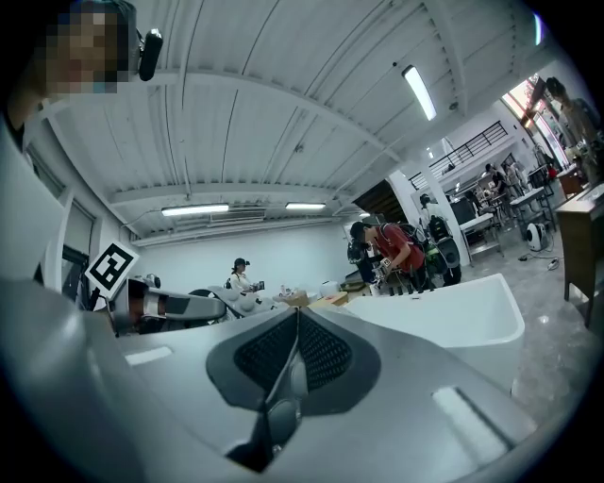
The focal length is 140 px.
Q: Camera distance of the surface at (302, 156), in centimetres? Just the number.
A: 222.2
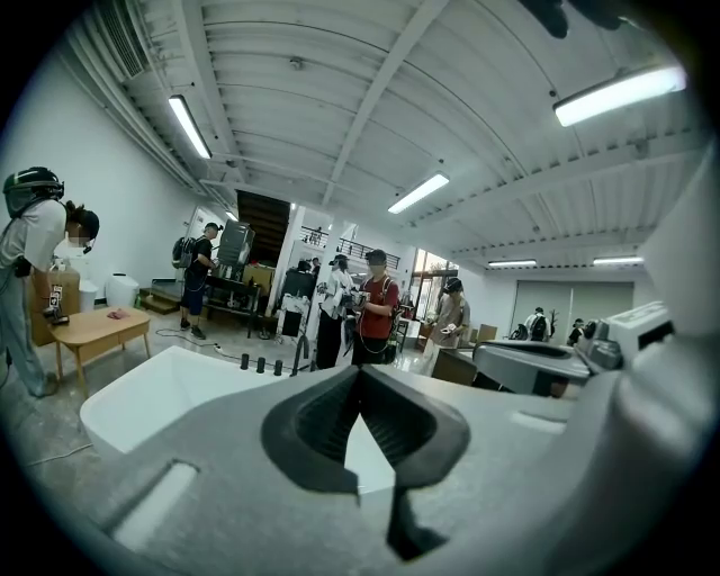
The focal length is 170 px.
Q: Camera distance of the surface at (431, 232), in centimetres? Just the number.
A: 370.7
